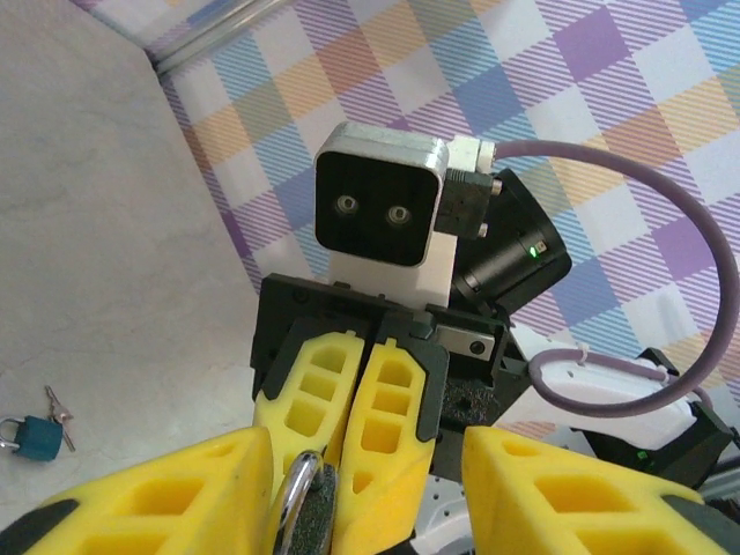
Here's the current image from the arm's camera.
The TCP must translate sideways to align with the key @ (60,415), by 22 cm to the left.
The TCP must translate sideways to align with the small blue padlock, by 21 cm to the left.
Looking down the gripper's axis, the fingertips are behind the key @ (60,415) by 18 cm.
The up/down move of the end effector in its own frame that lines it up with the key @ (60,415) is 16 cm down.
